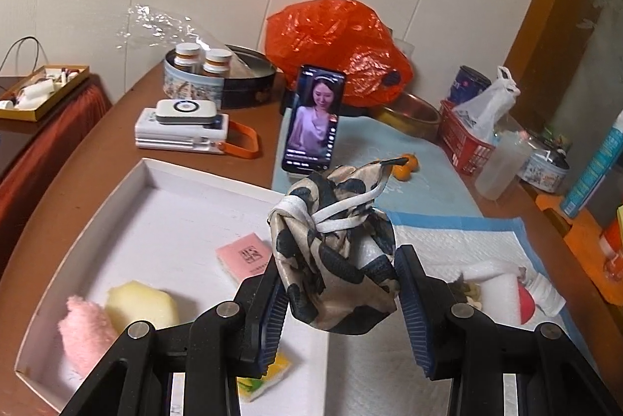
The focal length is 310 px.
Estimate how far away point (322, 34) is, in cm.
54.9
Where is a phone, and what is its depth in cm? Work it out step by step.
Position in the image: (320, 87)
Opposite edges: (290, 117), (337, 126)
Size in the image = sqrt((337 - 290)^2 + (126 - 117)^2) = 48 px
Real size: about 7.1 cm
Distance from the camera = focal length * real size / size in the image = 310 * 7.1 / 48 = 45.9 cm
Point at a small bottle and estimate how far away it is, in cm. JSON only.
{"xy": [514, 150], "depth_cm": 53.4}
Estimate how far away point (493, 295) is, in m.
0.324
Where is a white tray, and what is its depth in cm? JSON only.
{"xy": [157, 231], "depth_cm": 30.0}
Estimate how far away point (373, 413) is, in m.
0.221
